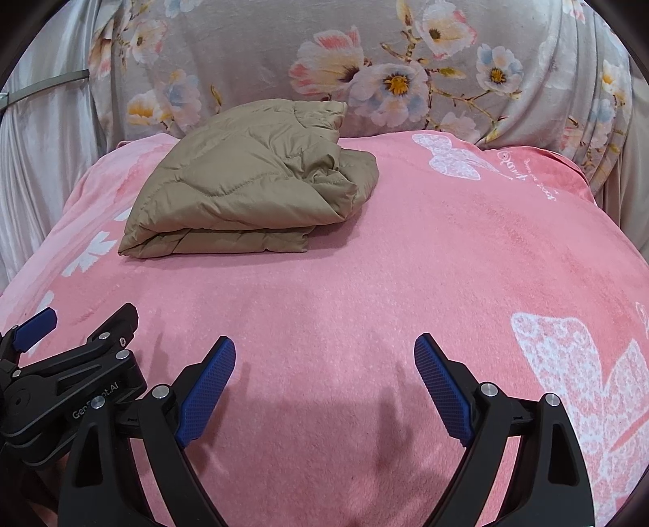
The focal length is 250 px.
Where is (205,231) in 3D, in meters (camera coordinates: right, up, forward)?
(-0.117, 0.039, 0.221)

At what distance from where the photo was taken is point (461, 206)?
305 mm

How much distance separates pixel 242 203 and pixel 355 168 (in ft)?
0.64

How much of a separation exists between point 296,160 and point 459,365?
0.745 ft

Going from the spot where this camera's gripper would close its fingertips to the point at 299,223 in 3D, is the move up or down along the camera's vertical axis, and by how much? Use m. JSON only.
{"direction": "up", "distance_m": 0.077}

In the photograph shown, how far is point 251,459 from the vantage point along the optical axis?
0.10 meters

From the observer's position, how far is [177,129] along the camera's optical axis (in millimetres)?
596

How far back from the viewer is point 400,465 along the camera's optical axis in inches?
3.77

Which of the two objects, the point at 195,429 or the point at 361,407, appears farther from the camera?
the point at 361,407

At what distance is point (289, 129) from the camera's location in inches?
10.03

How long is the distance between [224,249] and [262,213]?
62mm

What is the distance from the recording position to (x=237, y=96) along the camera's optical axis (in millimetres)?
518

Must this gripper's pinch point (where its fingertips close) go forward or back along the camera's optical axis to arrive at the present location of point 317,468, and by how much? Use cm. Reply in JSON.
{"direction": "back", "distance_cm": 3.1}

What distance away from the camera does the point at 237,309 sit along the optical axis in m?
0.18

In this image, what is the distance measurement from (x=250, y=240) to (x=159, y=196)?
4.24 inches

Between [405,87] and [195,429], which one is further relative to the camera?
[405,87]

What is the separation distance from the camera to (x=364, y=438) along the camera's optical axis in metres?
0.11

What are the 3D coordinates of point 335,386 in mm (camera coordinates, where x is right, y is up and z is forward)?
(6, -66, 136)

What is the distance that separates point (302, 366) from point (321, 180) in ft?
0.52

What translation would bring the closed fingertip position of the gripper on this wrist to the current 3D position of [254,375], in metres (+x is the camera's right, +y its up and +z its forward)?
(-0.045, -0.027, 0.013)

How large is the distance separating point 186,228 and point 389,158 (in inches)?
14.96

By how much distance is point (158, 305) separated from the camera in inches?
7.37

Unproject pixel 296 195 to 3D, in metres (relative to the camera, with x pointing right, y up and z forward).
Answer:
(-0.024, 0.063, 0.202)

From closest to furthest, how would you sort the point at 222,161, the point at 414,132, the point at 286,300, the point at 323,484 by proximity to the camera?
the point at 323,484 → the point at 286,300 → the point at 222,161 → the point at 414,132

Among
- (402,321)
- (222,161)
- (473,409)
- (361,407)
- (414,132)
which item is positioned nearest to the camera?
(473,409)

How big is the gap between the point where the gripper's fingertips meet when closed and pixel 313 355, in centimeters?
3.0
